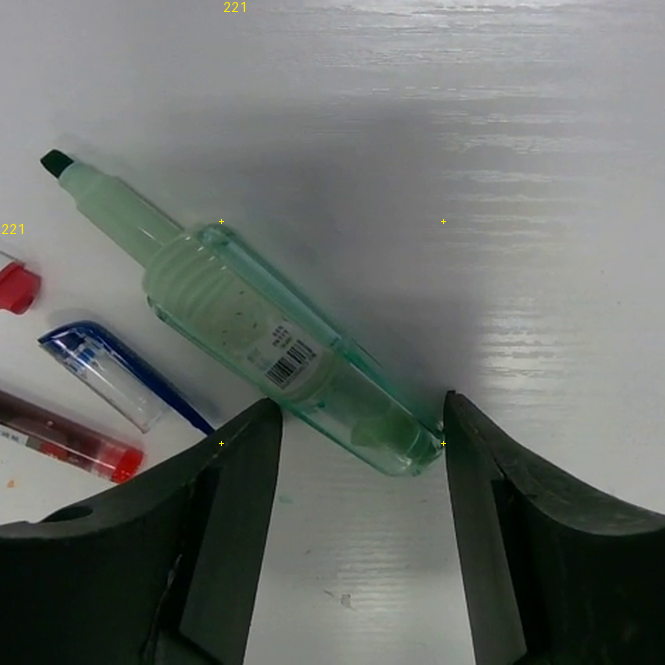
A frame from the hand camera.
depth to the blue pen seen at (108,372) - 145 millimetres
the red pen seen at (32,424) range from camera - 149 millimetres
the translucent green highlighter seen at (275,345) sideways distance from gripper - Left: 21 millimetres
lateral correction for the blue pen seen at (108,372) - Left
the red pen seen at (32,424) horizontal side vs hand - Left
